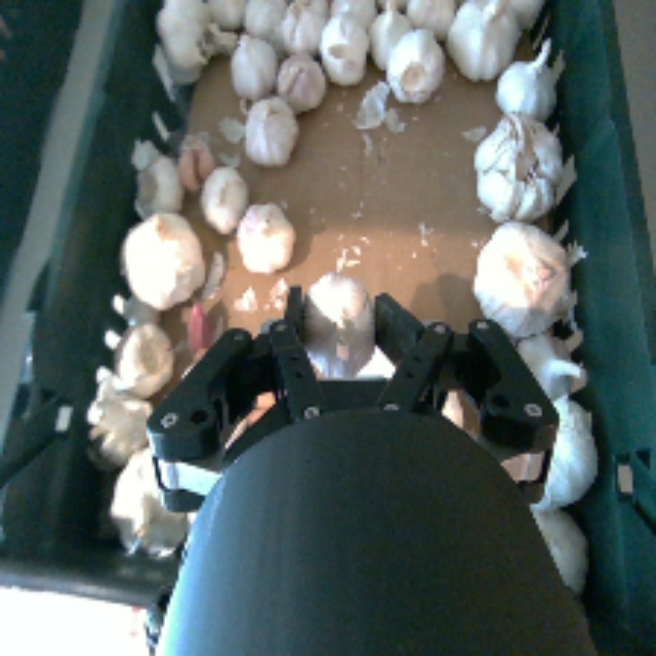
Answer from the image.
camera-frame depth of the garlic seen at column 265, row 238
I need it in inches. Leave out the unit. 10.7
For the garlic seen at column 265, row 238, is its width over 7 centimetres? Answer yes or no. no
